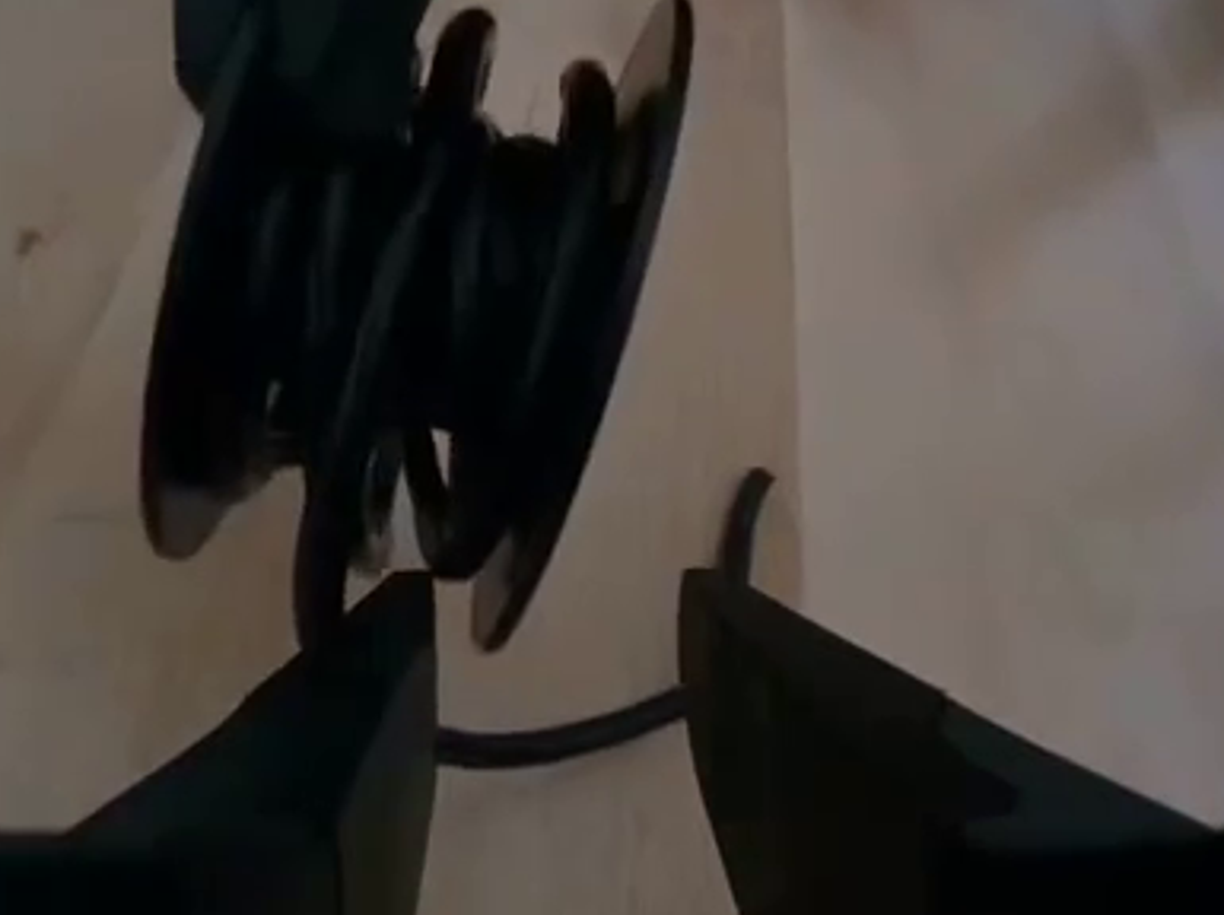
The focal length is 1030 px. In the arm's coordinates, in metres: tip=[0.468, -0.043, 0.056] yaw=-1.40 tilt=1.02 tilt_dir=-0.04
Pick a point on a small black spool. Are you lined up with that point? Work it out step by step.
Small black spool: pixel (398, 335)
Spot straight below the gripper: (428, 760)
Offset right in the image ≈ -0.025 m
Offset up in the image ≈ 0.013 m
Image right, in the arm's axes = (cos(yaw), sin(yaw)) = (cos(-1.40), sin(-1.40)) = (0.170, -0.985)
Image up, in the arm's axes = (-sin(yaw), cos(yaw)) = (0.985, 0.170)
Move = offset right × image right + offset up × image up = -0.025 × (0.170, -0.985) + 0.013 × (0.985, 0.170) = (0.009, 0.027) m
Goal = tip + move = (0.468, -0.043) + (0.009, 0.027) = (0.477, -0.016) m
Length of the move = √(0.009² + 0.027²) = 0.028 m
Lined up (within 0.02 m)? 0.028 ≥ 0.02, so no
